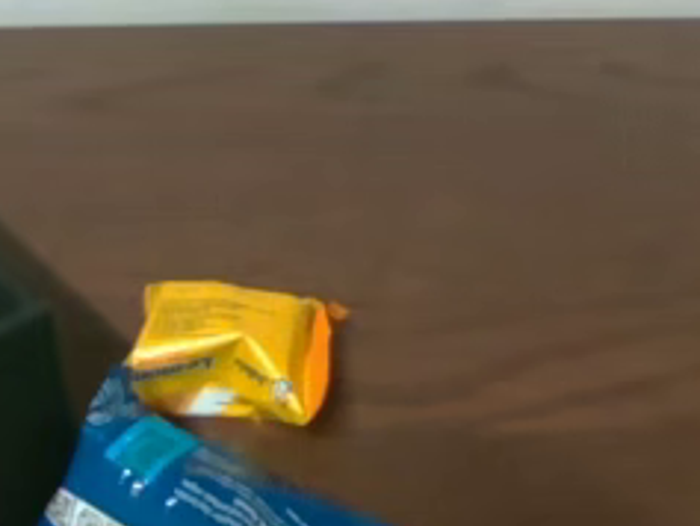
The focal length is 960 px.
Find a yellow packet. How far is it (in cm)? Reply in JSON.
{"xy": [228, 359], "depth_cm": 30.8}
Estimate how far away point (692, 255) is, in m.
0.400
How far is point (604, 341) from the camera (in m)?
0.355
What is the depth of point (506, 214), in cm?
42.6
